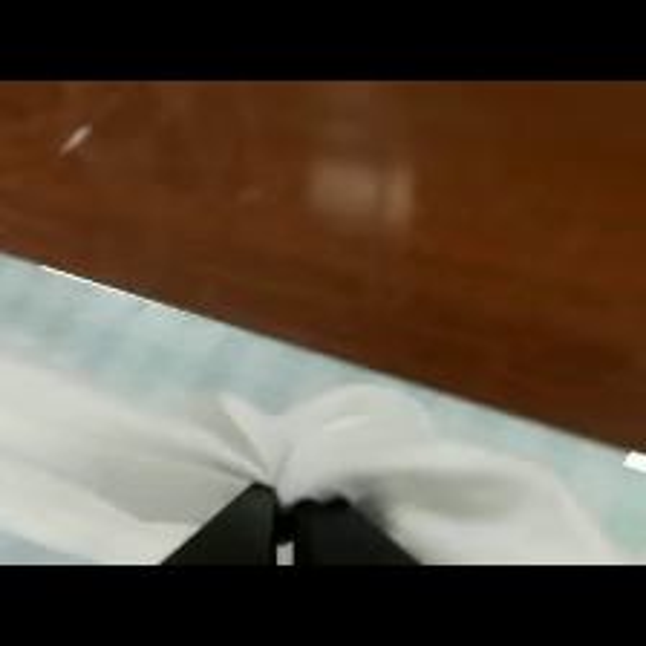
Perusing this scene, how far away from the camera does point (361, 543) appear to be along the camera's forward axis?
0.461 ft

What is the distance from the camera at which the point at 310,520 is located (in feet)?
0.53
